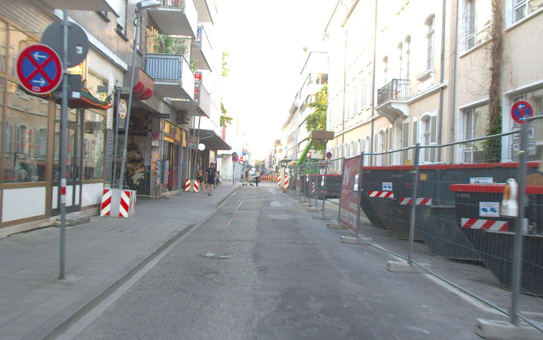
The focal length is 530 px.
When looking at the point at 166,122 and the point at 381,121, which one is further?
the point at 381,121

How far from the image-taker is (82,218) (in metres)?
13.0

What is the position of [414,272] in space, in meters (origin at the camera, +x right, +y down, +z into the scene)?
(2.30, 1.56, 8.61)

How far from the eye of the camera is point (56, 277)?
7.15 metres

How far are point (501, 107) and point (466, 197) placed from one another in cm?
1043

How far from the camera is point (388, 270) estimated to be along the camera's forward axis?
28.3ft

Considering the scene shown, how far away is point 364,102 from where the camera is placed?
36850 mm

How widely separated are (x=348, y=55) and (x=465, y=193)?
127 ft

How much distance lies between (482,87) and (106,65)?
11.9m

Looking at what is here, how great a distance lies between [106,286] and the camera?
6.94 m

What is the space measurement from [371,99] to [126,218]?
22.3 m

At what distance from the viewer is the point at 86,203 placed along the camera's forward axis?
15131mm

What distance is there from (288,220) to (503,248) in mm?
12618

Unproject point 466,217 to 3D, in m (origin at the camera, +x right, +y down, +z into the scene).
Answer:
(2.53, 0.58, 6.93)

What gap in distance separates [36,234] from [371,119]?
1013 inches

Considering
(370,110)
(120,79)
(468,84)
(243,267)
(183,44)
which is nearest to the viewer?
(243,267)

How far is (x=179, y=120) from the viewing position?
97.1 ft

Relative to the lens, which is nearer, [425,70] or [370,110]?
[425,70]

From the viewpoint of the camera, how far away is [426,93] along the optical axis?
73.7ft

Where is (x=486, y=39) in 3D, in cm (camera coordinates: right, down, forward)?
(629, -364, 1555)

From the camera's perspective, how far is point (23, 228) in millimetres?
10299

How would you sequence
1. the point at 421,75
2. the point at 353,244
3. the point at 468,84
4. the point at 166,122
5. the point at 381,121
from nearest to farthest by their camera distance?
the point at 353,244, the point at 468,84, the point at 421,75, the point at 166,122, the point at 381,121

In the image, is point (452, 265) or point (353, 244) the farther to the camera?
point (353, 244)
